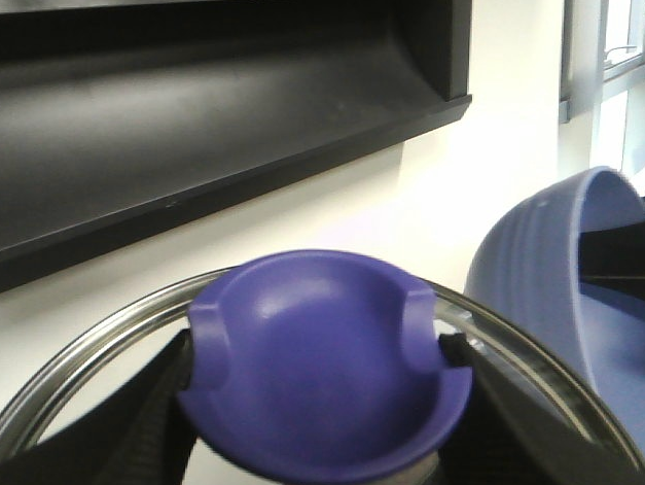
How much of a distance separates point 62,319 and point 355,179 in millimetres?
281

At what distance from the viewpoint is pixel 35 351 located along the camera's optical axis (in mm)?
311

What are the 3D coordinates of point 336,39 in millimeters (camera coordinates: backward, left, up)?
(-410, -12, 166)

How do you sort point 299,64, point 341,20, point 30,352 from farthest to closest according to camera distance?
point 341,20, point 299,64, point 30,352

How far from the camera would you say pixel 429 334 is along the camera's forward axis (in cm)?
10.5

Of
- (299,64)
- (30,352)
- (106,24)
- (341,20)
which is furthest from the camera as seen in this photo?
(341,20)

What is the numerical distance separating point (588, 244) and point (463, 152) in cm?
32.5

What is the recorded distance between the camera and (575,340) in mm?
177

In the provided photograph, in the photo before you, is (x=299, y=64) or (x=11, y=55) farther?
(x=299, y=64)

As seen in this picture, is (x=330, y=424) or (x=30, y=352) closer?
(x=330, y=424)

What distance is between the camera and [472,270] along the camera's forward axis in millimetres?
242

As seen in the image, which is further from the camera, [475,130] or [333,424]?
[475,130]

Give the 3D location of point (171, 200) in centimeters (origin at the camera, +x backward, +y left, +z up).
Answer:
(-28.2, 8.4, 2.4)

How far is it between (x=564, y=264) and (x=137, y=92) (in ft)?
0.796

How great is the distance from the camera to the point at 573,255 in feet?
0.640

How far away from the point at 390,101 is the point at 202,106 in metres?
0.170

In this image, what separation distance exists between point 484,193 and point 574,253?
1.626 ft

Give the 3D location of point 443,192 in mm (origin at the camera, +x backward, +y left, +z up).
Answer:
(-603, -145, 60)

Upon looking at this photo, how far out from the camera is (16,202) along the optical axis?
0.785 ft

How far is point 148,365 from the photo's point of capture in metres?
0.093

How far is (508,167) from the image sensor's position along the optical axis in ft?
2.321

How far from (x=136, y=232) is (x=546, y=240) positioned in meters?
0.203

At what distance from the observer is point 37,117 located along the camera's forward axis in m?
0.257
